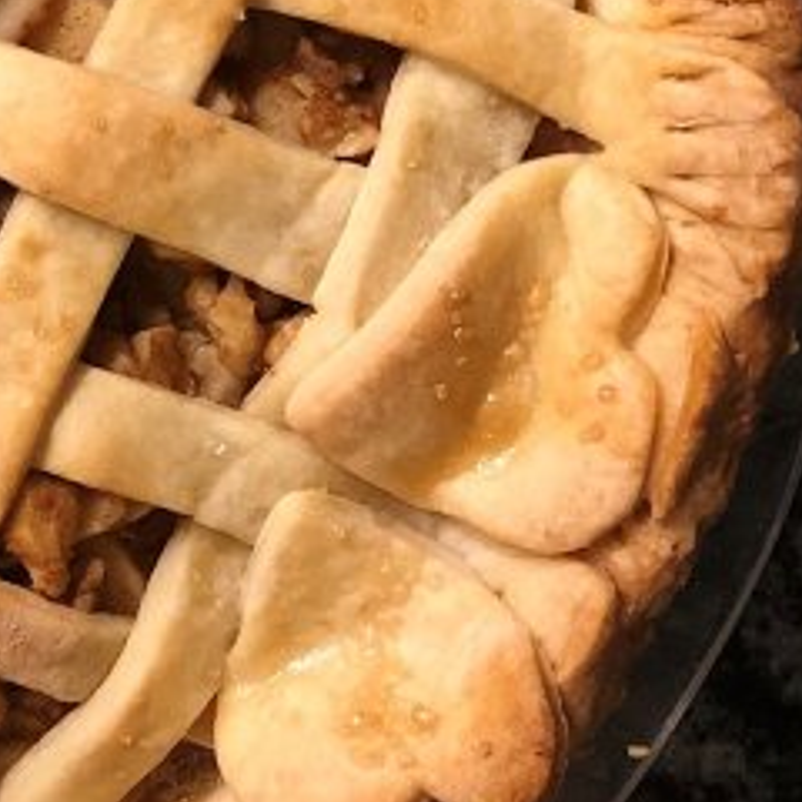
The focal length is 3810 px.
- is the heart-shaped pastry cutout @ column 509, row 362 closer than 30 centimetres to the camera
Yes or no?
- No
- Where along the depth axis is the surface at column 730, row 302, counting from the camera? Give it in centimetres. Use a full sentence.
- Relative to the camera, the surface at column 730, row 302 sits at a depth of 42.4 centimetres.
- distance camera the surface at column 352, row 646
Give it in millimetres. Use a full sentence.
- Measured from the camera, the surface at column 352, row 646 is 418 millimetres away.
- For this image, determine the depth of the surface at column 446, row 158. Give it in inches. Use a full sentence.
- The camera is separated from the surface at column 446, row 158 by 16.5 inches.
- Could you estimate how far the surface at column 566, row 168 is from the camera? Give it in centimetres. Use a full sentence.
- The z-distance from the camera to the surface at column 566, row 168 is 42.1 centimetres.
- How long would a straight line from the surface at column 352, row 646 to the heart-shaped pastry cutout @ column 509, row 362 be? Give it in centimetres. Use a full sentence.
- A string stretched from the surface at column 352, row 646 to the heart-shaped pastry cutout @ column 509, row 362 would measure 3.6 centimetres.
